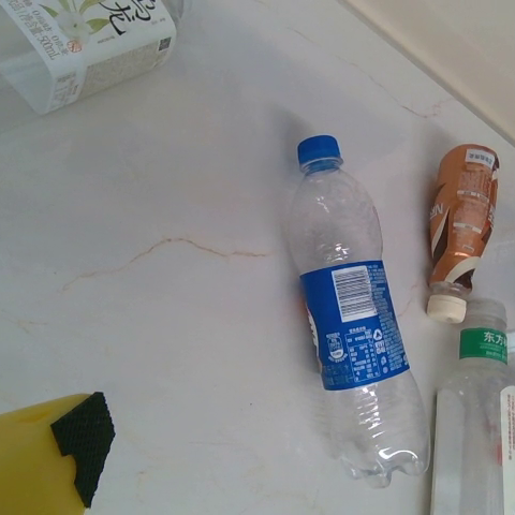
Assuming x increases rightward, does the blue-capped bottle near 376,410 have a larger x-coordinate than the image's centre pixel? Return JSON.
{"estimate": "yes"}

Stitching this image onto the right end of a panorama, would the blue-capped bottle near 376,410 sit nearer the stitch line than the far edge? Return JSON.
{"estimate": "no"}

